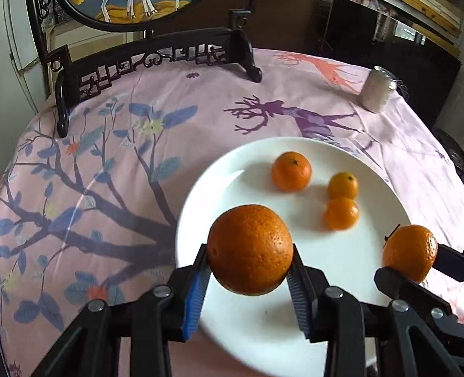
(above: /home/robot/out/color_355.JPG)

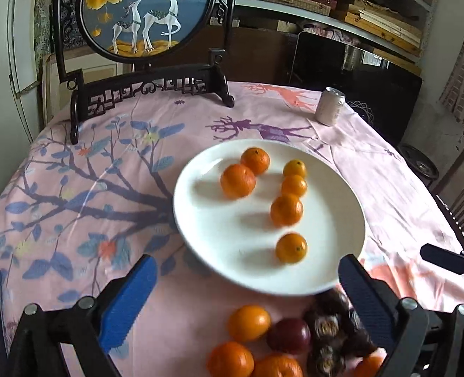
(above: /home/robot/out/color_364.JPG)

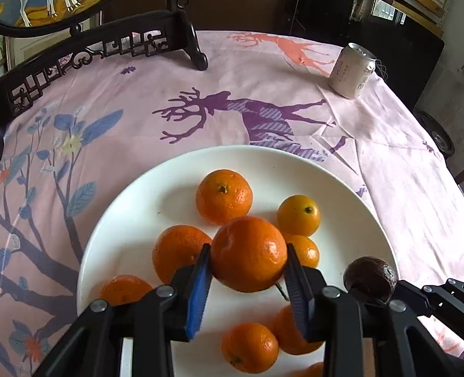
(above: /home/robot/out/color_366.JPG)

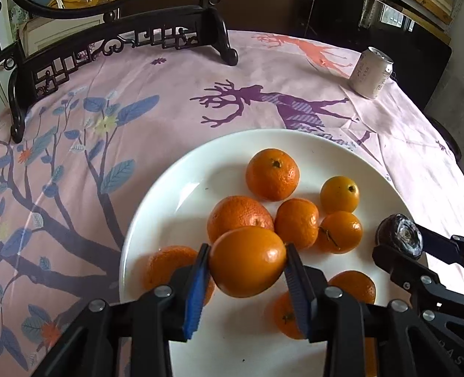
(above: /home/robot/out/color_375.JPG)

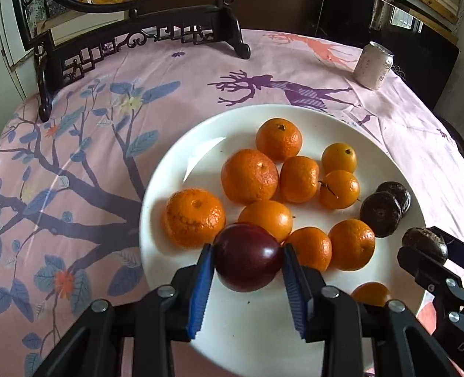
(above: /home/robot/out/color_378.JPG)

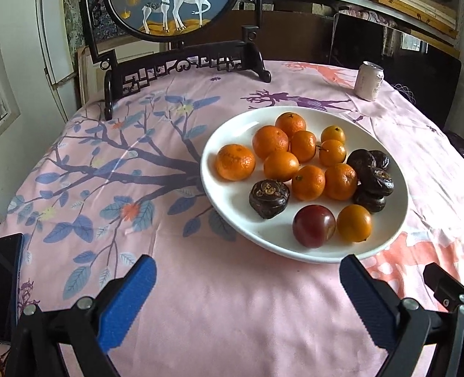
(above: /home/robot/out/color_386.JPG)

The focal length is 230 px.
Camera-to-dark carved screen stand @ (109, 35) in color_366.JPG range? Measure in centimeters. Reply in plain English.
Looking through the camera, the dark carved screen stand @ (109, 35) in color_366.JPG is about 25.6 cm away.
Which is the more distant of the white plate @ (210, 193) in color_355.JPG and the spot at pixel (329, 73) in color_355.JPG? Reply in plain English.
Between the spot at pixel (329, 73) in color_355.JPG and the white plate @ (210, 193) in color_355.JPG, the one that lies farther from the camera is the spot at pixel (329, 73) in color_355.JPG.
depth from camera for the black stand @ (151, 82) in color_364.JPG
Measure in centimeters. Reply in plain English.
The distance between the lens and the black stand @ (151, 82) in color_364.JPG is 46.6 cm.
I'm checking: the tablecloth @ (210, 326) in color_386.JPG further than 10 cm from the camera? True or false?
true
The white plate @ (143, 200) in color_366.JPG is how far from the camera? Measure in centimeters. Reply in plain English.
The distance between the camera and the white plate @ (143, 200) in color_366.JPG comes out to 17.2 cm.
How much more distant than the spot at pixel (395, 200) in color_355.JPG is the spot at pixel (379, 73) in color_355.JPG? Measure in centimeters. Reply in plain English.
The depth of the spot at pixel (379, 73) in color_355.JPG exceeds that of the spot at pixel (395, 200) in color_355.JPG by 11.2 cm.
